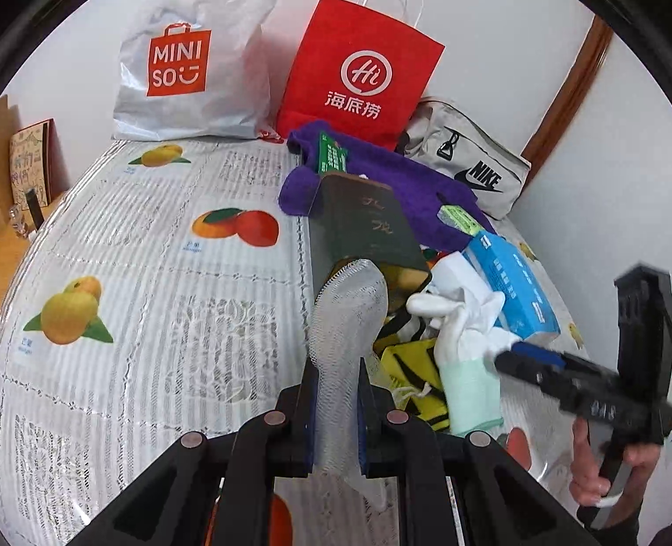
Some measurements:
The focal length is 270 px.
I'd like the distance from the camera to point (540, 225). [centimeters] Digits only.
64.5

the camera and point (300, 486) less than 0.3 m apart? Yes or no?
Yes.

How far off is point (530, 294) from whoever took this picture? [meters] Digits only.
0.256

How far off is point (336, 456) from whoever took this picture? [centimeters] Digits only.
9.3

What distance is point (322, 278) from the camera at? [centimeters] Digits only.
19.6

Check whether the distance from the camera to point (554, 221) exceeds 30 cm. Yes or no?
Yes.

